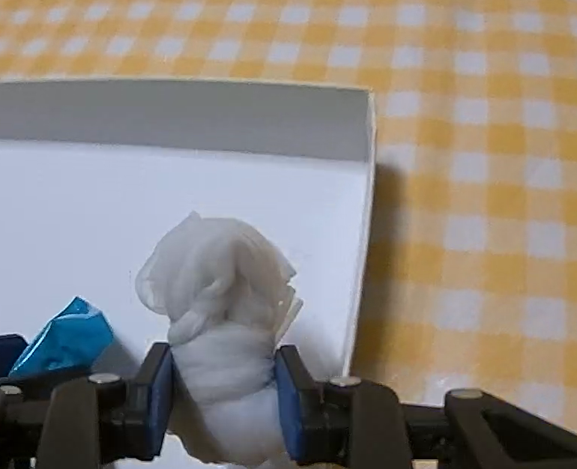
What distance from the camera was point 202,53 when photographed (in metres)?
0.346

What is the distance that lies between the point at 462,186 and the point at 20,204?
9.44 inches

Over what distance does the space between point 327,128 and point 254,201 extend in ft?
0.166

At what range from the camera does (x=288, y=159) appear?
285mm

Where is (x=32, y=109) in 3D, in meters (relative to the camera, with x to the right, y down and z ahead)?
(-0.148, -0.073, 0.295)

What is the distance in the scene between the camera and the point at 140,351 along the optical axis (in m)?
0.239

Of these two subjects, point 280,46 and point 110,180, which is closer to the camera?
point 110,180

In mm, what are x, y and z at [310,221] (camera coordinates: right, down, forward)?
(11, -6, 265)

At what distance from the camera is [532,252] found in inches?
9.36

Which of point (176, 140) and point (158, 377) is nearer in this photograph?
point (158, 377)

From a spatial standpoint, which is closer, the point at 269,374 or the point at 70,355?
the point at 269,374

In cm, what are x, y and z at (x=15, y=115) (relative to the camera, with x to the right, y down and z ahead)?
(-16.3, -7.2, 30.1)

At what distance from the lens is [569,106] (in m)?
0.275

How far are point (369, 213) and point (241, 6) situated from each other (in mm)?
226

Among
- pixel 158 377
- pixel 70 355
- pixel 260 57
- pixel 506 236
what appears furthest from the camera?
pixel 260 57

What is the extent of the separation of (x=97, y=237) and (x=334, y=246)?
12.0 cm

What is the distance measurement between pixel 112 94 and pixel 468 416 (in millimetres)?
249

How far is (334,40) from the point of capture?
0.336 meters

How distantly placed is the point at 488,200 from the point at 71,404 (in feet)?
0.729

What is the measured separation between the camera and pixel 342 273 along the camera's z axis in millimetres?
249

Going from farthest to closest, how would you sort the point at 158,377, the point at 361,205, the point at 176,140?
the point at 176,140, the point at 361,205, the point at 158,377

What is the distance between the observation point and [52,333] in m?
0.210

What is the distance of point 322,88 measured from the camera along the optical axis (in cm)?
24.7
